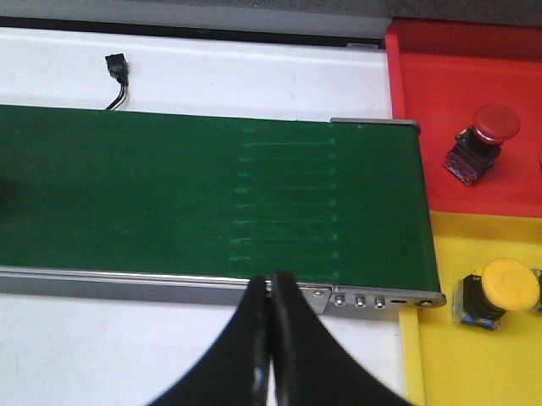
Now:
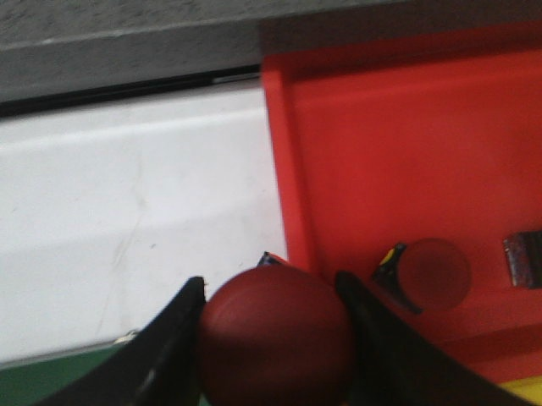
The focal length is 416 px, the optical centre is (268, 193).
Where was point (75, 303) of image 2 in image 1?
hidden
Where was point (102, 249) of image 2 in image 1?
[263, 114]
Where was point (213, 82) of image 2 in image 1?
[347, 45]
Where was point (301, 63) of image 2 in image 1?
[414, 32]
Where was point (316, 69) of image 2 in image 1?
[420, 42]
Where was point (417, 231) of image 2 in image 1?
hidden
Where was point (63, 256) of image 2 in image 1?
[237, 113]
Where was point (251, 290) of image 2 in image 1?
moved
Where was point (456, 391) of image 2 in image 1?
on the gripper
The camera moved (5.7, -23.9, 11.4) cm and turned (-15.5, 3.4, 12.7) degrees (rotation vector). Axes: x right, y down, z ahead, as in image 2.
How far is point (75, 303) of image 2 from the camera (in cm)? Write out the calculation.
Match in image 1: hidden, so can't triangulate
Estimated depth: about 29.4 cm
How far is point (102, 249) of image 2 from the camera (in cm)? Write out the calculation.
Match in image 1: (263, 114)
Lens distortion: small
With the camera's turn undone = (263, 114) rotated by (15.5, -3.4, -12.7) degrees = (204, -5)
Shift in y = -5 - 249 = -254 px
Pixels from centre = -5 - 193 = -198 px
Depth = (focal length * move down - pixels from centre * move ahead) / shift = (416 * (-23.9) - (-198) * 11.4) / (-254) = (-9942.4 - (-2257.2)) / (-254) = -7685.2 / (-254) = 30.3 cm
